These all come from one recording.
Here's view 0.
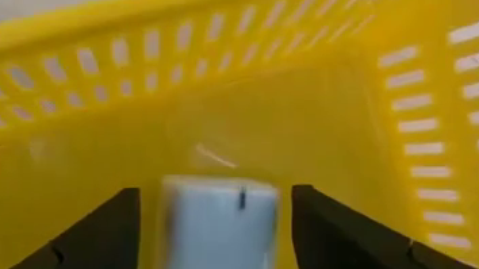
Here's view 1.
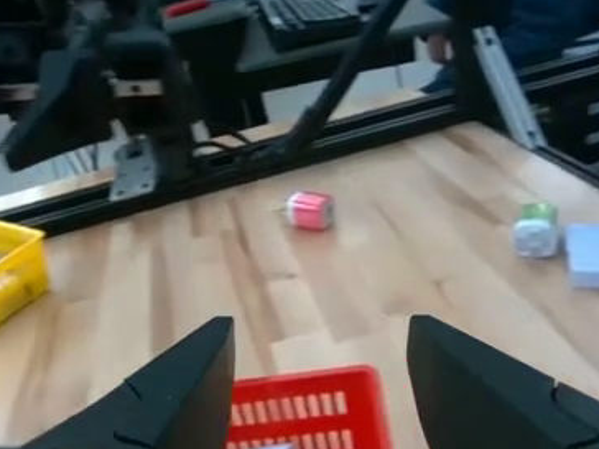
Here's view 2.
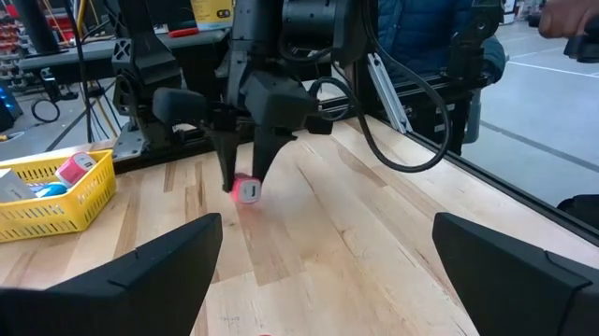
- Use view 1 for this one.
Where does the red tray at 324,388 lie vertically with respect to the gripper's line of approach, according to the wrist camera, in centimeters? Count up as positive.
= -10.5
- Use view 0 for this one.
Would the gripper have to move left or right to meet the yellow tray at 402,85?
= right
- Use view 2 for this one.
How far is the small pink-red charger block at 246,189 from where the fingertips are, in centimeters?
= 23.7
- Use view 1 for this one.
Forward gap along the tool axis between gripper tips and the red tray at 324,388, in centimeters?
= 12.9
